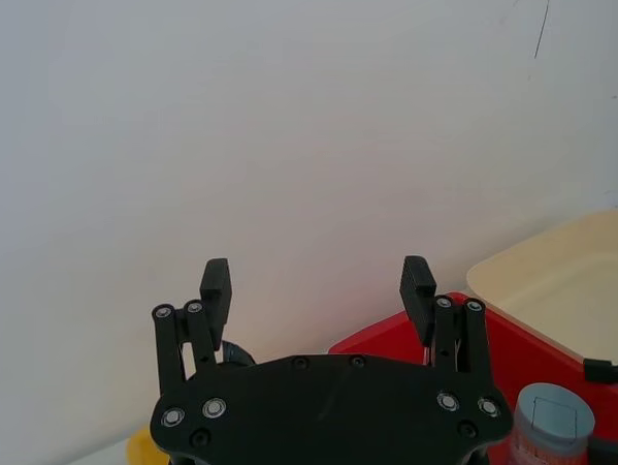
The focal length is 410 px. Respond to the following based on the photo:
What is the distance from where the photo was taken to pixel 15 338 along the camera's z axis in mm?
322

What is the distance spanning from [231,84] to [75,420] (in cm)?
33.7

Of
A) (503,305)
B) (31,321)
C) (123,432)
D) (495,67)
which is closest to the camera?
(31,321)

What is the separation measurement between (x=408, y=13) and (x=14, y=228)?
0.391 metres

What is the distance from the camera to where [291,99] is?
1.220ft

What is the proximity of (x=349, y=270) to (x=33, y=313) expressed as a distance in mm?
311

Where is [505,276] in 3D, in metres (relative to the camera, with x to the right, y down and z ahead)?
(0.268, 0.060, 0.551)

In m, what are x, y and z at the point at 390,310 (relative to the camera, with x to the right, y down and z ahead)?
(0.109, 0.104, 0.541)

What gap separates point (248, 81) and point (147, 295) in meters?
0.209

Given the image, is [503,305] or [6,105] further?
[503,305]

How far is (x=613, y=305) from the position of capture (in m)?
0.558

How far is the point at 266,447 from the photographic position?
0.093 meters

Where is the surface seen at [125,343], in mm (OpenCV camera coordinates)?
(-169, 102, 372)

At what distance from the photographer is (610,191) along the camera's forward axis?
28.16 inches

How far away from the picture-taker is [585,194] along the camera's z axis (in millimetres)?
679

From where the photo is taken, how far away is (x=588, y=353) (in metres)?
0.493

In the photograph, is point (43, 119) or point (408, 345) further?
point (408, 345)

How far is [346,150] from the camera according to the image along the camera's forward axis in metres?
0.418

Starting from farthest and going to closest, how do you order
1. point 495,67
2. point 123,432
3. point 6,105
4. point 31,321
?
point 495,67, point 123,432, point 31,321, point 6,105

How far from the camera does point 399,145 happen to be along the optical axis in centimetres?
45.1

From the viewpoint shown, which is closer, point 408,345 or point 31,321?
point 31,321

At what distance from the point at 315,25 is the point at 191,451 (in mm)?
355
